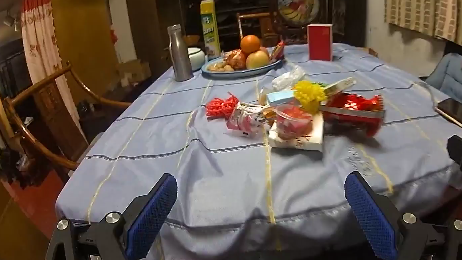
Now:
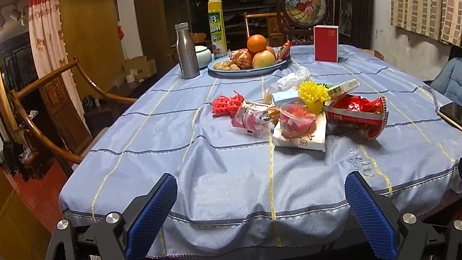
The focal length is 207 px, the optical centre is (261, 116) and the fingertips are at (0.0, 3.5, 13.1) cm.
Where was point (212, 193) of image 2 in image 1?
[209, 197]
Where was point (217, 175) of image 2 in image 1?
[214, 179]
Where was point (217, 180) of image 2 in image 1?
[214, 185]
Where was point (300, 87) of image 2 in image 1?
[295, 87]
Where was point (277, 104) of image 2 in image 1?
[272, 104]
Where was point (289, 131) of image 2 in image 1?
[286, 132]
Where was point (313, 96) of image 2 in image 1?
[309, 96]
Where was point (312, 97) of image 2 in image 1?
[307, 97]
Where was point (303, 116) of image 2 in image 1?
[299, 117]
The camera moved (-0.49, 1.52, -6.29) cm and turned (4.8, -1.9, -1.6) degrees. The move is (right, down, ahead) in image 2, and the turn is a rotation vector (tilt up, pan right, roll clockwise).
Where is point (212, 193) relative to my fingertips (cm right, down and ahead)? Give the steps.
Same point in image 1: (209, 197)
Lens distortion: too large to triangulate
Depth by eye: about 24.2 cm
Right of the camera: about -6.2 cm
Down from the camera: about 9.7 cm
Offset = (right, down, depth) - fingertips = (-6.2, 9.7, 24.2) - (0.0, 3.5, 13.1) = (-6.2, 6.2, 11.1) cm
If I closed now, would that point be between the fingertips? no
